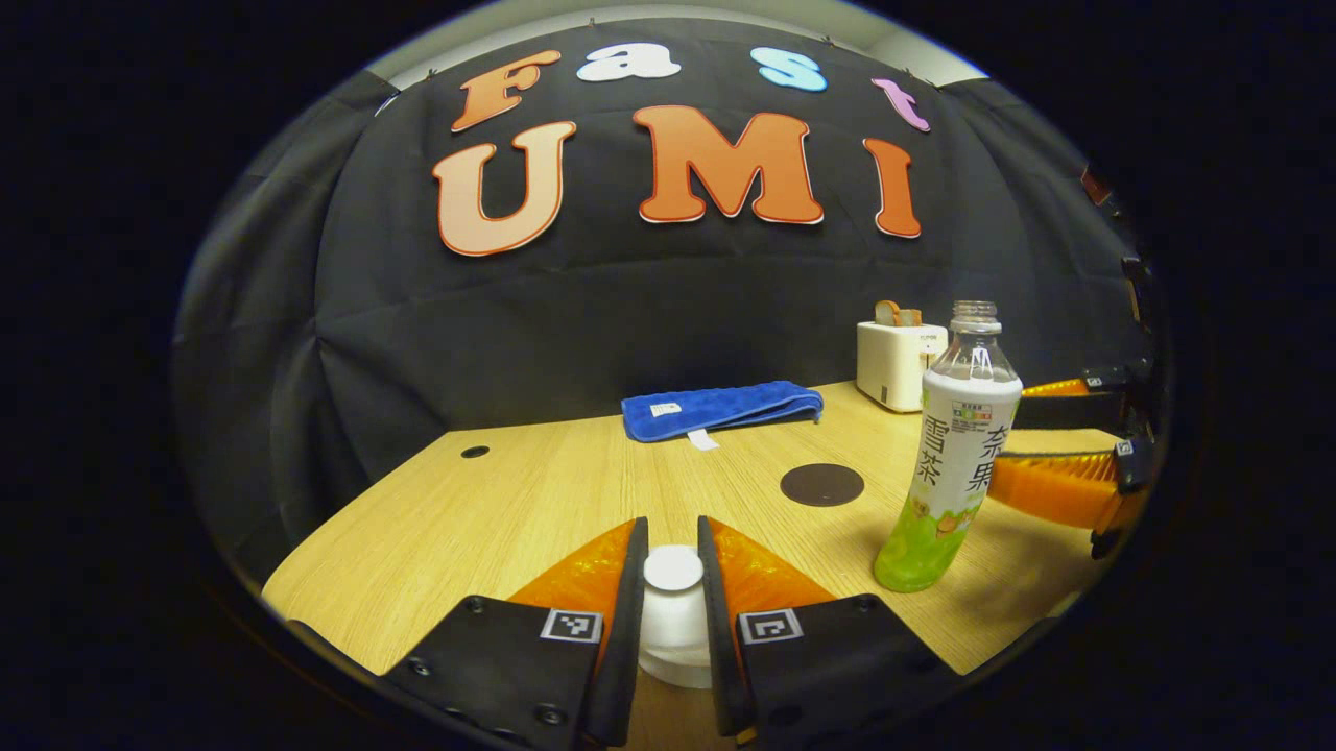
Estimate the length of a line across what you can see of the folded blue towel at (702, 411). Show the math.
Actual span ≈ 35.6 cm
Edges: (623, 422), (819, 396)
Span in the image = sqrt((819 - 623)^2 + (422 - 396)^2) = 198 px
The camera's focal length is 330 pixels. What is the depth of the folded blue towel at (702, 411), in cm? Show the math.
Distance = focal length * actual span / span in the image = 330 * 35.6 / 198 = 59.3 cm
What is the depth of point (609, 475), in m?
0.44
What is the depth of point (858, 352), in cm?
61.5
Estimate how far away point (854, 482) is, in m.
0.33
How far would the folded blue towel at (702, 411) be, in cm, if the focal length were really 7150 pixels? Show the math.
Distance = focal length * actual span / span in the image = 7150 * 35.6 / 198 = 1285.6 cm
